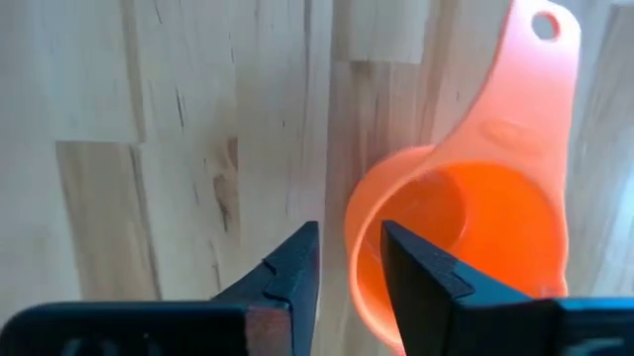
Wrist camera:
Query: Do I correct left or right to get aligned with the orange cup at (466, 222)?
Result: right
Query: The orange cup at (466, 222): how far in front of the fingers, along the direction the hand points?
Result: around 2.2 in
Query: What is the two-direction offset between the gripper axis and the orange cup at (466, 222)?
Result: 2.6 in right, 1.1 in down
